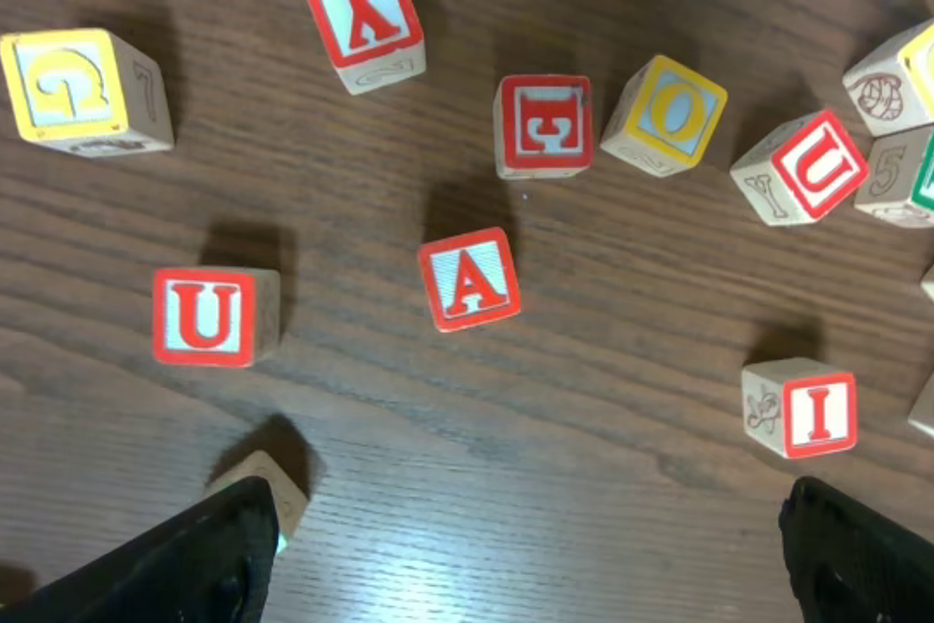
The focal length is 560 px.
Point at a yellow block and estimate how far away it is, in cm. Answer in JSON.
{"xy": [57, 61], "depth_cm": 16.2}
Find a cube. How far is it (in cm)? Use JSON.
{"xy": [799, 391], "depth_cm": 20.7}
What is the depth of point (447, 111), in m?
0.208
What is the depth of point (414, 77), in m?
0.205
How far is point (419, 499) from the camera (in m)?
0.223
